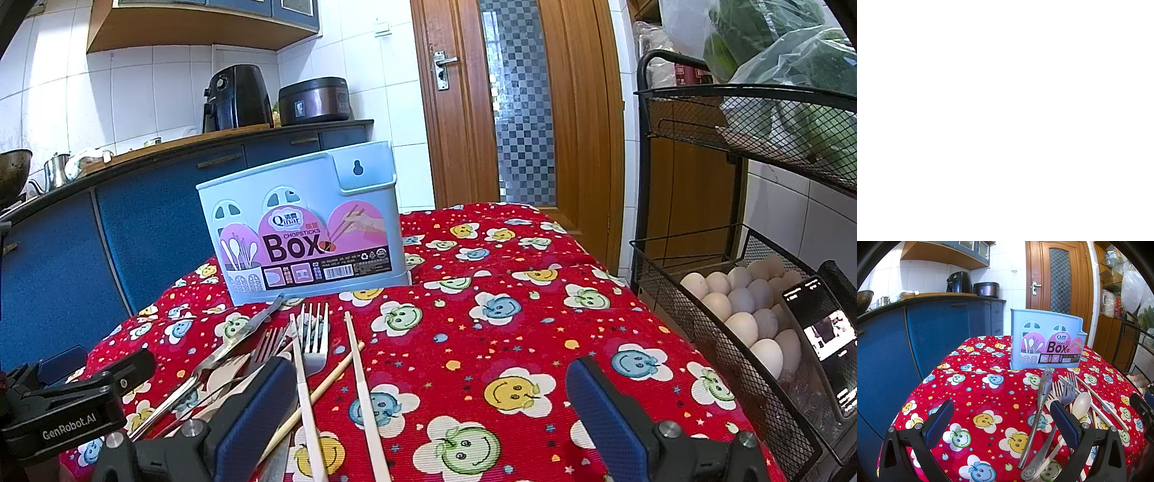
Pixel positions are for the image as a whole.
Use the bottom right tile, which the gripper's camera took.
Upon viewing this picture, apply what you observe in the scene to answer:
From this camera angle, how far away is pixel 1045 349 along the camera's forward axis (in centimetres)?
22.8

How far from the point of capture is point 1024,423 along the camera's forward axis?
140 millimetres

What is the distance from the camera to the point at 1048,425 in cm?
13.3

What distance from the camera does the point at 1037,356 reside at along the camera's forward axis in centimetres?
23.7

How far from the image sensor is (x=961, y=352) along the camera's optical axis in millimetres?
369

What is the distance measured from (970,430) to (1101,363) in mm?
431

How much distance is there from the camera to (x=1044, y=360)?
0.243 metres

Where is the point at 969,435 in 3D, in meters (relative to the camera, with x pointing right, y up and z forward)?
(-0.042, -0.084, 0.121)

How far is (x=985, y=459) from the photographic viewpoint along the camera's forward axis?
96 mm

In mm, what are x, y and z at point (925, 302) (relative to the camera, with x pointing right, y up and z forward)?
(-359, 304, 376)

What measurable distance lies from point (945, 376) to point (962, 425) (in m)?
0.134

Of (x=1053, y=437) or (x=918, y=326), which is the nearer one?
(x=1053, y=437)

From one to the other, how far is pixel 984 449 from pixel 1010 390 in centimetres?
11.1

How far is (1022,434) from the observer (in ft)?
0.410

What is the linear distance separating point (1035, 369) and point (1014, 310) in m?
0.130

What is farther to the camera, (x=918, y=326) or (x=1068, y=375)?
(x=918, y=326)

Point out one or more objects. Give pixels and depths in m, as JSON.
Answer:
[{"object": "red smiley-print tablecloth", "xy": [978, 389], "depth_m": 0.196}, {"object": "metal knife", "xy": [1039, 402], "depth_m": 0.160}, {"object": "beige spoon", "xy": [1081, 404], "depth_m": 0.142}, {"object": "light blue utensil box", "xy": [1046, 339], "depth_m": 0.216}]

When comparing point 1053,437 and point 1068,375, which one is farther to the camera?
point 1068,375
